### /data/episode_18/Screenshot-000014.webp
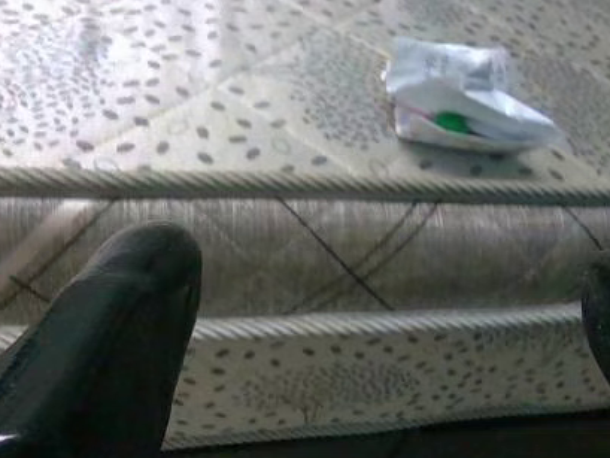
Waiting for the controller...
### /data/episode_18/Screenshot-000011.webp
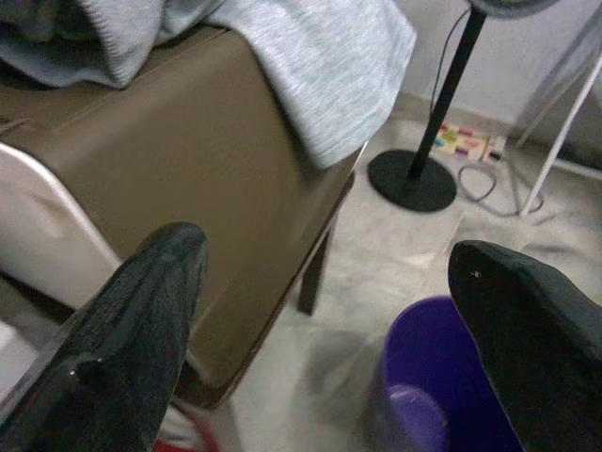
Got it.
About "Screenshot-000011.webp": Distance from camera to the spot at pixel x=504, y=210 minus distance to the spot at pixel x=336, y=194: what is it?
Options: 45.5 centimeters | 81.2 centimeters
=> 81.2 centimeters
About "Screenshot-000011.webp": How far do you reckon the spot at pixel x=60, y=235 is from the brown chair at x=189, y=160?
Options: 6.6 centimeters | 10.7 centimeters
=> 6.6 centimeters
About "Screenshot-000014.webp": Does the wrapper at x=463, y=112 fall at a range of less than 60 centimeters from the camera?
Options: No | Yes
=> Yes
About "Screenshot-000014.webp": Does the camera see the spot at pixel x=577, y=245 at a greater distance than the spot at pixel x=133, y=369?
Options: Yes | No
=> Yes
